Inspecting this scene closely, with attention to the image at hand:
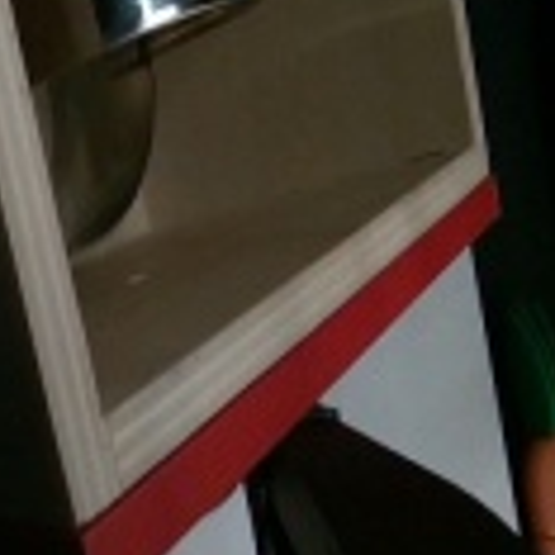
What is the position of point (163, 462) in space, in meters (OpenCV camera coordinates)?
(-0.013, 0.016, 0.082)

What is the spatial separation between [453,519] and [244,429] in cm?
2.7

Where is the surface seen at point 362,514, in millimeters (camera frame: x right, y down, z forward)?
(10, 22, 96)

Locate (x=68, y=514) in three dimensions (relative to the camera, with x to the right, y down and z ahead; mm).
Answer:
(-20, 17, 69)

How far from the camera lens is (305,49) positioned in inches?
6.83

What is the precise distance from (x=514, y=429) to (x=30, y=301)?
40.0 cm

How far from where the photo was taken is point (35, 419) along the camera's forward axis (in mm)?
69

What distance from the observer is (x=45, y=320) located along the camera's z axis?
0.07m

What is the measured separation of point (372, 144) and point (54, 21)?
2.88 inches

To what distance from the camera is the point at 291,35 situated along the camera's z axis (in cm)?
17.5

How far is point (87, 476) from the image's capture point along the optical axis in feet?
0.23

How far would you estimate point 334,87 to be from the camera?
0.17 meters

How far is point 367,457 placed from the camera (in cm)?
11.0

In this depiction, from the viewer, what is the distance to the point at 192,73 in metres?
0.19

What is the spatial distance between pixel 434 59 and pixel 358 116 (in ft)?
0.06

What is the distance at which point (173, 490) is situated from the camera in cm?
8.2
